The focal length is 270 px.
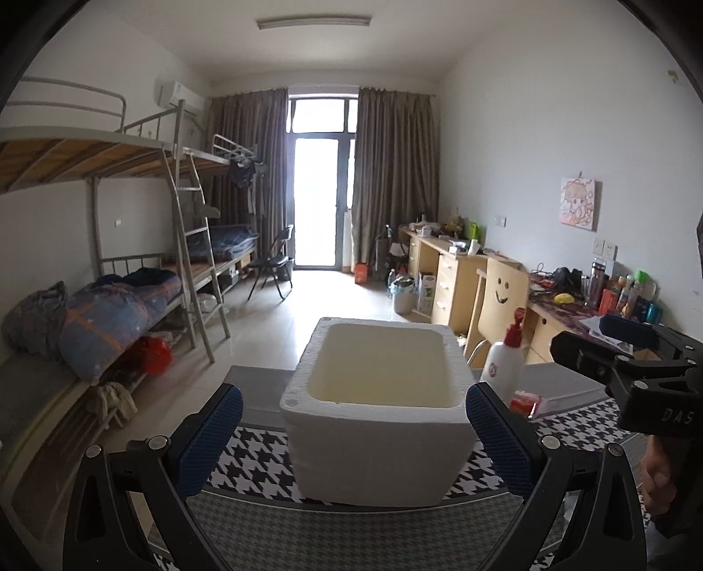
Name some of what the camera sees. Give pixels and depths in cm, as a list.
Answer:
- white foam box (378, 439): 19.5 cm
- houndstooth table cloth (259, 457): 30.5 cm

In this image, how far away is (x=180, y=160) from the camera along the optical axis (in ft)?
4.742

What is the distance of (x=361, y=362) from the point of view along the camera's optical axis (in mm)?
345

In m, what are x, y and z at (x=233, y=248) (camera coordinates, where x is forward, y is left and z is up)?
(2.735, 1.324, 0.634)

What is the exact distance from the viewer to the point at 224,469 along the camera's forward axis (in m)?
0.275

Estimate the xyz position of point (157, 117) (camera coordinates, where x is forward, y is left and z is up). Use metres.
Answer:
(1.149, 1.365, 1.306)

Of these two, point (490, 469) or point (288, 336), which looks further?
point (288, 336)

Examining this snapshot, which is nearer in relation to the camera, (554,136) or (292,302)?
(554,136)

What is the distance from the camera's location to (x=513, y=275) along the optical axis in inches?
40.55

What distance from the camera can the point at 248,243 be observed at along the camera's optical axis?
3085mm

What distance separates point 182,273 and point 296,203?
2324 mm

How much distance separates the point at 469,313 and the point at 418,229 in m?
1.334

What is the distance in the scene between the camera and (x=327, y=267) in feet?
12.827

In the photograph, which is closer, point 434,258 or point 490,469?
point 490,469

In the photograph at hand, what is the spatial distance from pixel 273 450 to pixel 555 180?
1958 mm

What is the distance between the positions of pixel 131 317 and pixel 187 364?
78.9cm

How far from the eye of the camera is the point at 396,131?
121.13 inches

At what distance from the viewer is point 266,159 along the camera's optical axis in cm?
308.9
